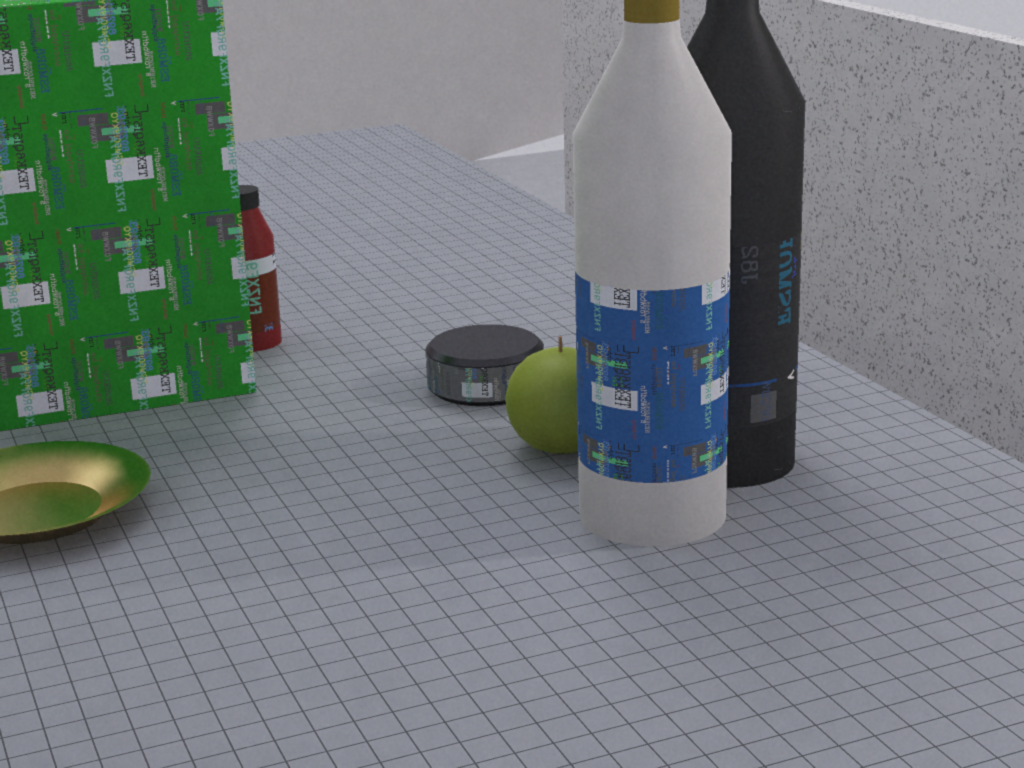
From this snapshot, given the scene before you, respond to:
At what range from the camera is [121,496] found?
1060mm

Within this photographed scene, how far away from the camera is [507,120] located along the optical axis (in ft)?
19.962

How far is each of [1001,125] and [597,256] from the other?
0.594 m

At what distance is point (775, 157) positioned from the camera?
1.008 metres

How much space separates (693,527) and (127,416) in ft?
1.440

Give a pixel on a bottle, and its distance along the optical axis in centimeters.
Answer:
[652,290], 94.8 centimeters

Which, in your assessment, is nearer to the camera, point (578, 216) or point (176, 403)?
point (578, 216)

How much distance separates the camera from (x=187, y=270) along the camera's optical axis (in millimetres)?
1210

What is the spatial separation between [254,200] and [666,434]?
0.472 meters

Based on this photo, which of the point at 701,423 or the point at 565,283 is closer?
the point at 701,423

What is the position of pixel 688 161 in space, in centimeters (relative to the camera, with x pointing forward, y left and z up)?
(92.6, -9.4, 11.9)

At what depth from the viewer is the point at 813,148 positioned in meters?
1.681

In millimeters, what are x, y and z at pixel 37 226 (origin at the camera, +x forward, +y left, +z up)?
(1164, 319, 106)

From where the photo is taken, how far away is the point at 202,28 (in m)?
1.160

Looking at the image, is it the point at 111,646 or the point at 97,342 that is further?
the point at 97,342

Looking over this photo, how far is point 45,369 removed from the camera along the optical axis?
3.930 ft

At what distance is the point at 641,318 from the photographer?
0.954m

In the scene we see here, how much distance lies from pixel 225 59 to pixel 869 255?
70.1 centimetres
